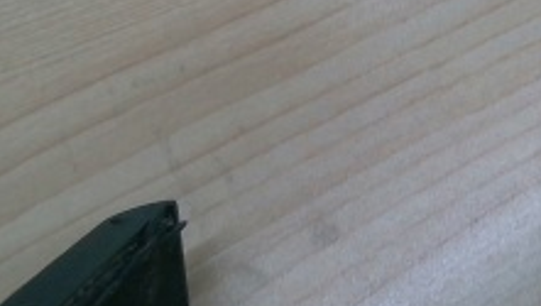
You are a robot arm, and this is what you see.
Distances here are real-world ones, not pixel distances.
What's the as-the-crow-flies distance from the point at (187, 84) to the point at (285, 280)? -> 0.053 metres
Relative to the camera, is the point at (363, 8) nearer than the point at (539, 302)? Yes or no? -> no
Quick one: depth of the point at (329, 20)? -> 0.133 metres
So how far away from us is the point at (187, 84) in this picture? -> 0.129 metres
Let me know the depth of the point at (498, 82). -> 0.118 metres
I want to know how far the point at (539, 302) is from the point at (177, 126). -> 0.084 metres
In the actual world, the point at (329, 20) is how far from the point at (363, 8)? -> 0.009 metres
